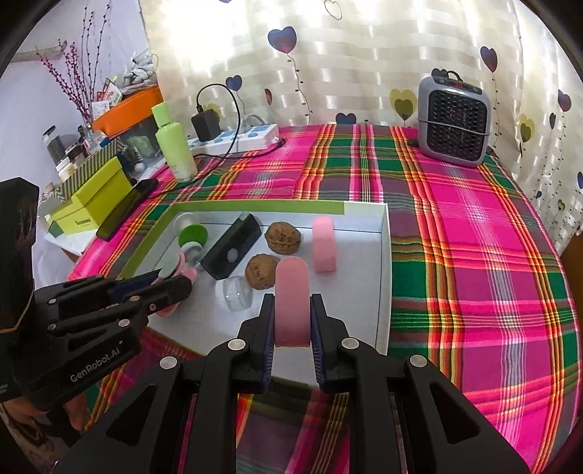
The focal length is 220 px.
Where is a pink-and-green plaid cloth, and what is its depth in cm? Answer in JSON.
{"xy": [468, 306], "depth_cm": 13.1}
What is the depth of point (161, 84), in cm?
39.4
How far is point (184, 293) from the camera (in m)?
0.144
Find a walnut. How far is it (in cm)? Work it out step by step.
Location: (284, 239)
Edge pixels: (267, 230), (299, 246)
Size in pixels = √((299 − 267)² + (246 − 230)²) = 36 px
Real size ≈ 3.1 cm
Distance = focal length × real size ÷ size in pixels = 220 × 3.1 ÷ 36 = 18.9 cm
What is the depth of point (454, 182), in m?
0.234
